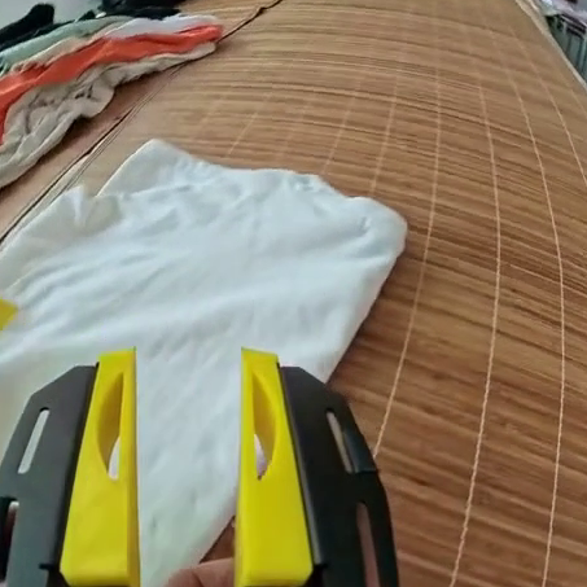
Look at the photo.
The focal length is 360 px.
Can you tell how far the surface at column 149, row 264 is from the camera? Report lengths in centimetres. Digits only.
33.4

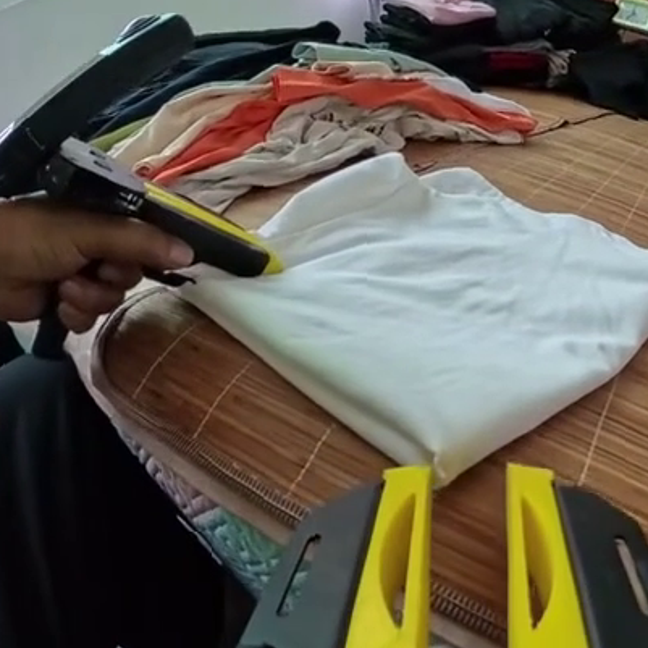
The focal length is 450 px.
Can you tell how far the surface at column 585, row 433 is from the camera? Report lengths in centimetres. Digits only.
24.1

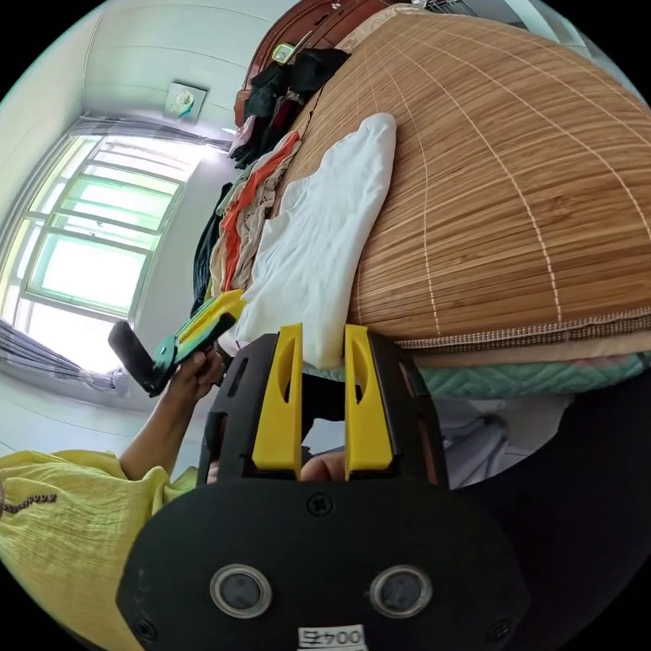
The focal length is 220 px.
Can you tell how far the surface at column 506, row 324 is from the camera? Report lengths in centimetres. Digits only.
10.3

